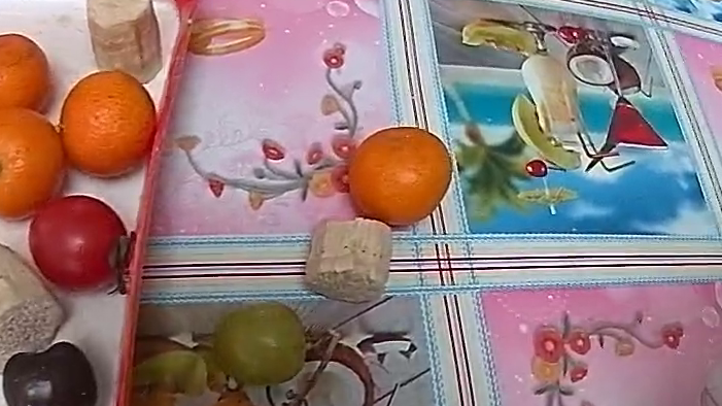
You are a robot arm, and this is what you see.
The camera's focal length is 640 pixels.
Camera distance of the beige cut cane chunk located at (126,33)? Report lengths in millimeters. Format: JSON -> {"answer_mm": 191}
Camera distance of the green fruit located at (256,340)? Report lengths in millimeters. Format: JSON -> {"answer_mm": 177}
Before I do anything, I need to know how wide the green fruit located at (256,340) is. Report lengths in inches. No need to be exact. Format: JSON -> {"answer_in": 1}
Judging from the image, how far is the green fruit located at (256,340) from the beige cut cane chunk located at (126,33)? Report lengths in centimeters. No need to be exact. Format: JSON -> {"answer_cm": 12}
